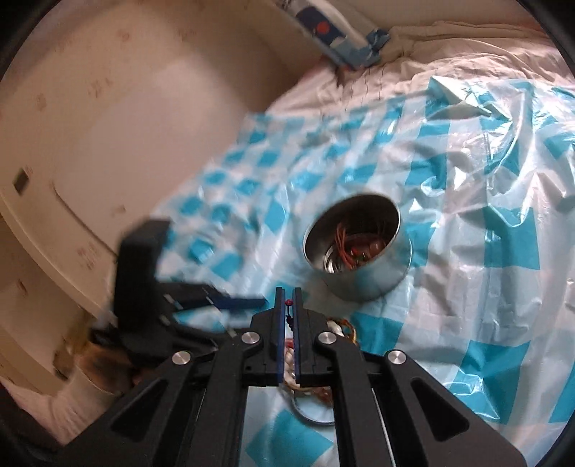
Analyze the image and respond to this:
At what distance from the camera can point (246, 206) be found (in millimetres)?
499

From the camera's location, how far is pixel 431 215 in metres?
0.194

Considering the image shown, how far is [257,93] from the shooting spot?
0.937m

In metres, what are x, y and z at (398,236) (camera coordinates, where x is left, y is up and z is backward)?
(-0.084, 0.003, -0.156)

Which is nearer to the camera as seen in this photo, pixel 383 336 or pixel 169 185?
pixel 383 336

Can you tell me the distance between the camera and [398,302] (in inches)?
6.43

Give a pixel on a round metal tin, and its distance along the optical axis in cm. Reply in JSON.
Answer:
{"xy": [374, 284], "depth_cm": 17.1}

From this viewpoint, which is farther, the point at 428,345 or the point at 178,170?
the point at 178,170

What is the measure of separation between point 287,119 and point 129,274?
65.7 centimetres

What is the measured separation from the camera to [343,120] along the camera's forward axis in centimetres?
49.9

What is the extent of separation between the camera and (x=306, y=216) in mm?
317

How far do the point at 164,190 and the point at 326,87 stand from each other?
74.0cm

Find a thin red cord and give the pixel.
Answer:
(288, 316)

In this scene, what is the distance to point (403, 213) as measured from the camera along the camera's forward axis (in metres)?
0.222

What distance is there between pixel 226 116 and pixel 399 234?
988 millimetres

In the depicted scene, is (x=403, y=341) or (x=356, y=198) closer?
(x=403, y=341)

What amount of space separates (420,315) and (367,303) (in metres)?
0.053

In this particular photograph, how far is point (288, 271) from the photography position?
0.900 feet

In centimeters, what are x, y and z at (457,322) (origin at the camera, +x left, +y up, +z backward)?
(-11.9, -5.7, -11.4)
